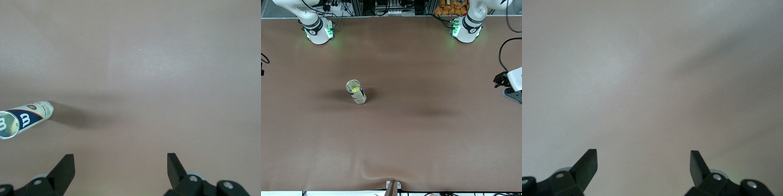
left/right shift for the tube seen at 24,118: Left: 11.3 inches.
forward reach from the jaw tips to the tube seen at 24,118: 10.8 inches.
